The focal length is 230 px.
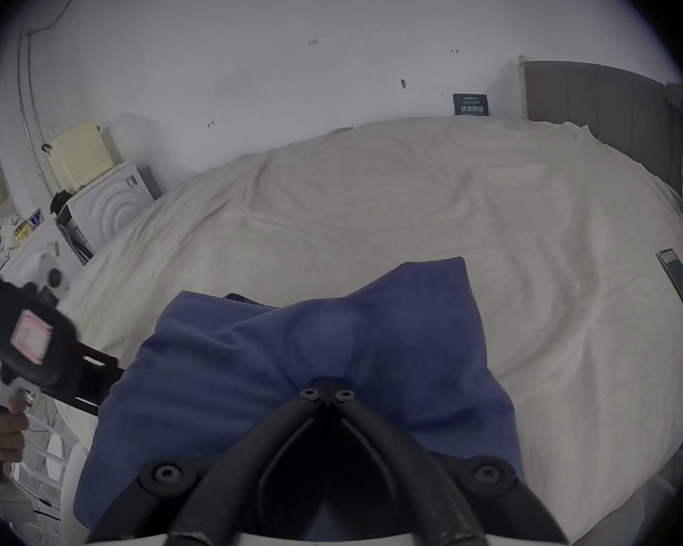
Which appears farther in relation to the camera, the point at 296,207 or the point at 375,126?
the point at 375,126

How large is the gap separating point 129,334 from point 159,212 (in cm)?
62.9

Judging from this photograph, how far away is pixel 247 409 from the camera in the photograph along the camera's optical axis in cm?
10.7

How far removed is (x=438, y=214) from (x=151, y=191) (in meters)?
1.848

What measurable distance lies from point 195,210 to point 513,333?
58.9 centimetres

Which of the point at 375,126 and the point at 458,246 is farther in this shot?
the point at 375,126

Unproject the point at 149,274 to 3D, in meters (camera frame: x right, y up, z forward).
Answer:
(-0.304, 0.000, 0.283)

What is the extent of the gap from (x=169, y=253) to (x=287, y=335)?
0.325 m

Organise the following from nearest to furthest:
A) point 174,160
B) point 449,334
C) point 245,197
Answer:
point 449,334 → point 245,197 → point 174,160

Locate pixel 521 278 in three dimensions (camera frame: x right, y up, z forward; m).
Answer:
(0.139, -0.003, 0.143)

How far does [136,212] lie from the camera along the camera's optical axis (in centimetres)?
98.6

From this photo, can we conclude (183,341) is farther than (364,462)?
Yes

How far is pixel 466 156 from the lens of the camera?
13.12 inches

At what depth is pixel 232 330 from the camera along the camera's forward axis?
13.1 centimetres

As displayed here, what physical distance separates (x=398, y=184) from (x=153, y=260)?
42.0cm

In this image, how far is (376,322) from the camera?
129mm

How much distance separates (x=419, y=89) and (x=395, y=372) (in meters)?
1.137

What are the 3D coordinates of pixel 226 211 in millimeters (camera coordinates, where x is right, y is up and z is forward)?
(-206, 113, 371)

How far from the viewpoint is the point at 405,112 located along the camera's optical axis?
0.858 meters

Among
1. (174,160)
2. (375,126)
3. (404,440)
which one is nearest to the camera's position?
(404,440)

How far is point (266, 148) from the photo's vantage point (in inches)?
40.40

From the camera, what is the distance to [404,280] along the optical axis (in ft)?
0.456

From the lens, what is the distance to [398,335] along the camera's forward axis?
122 millimetres
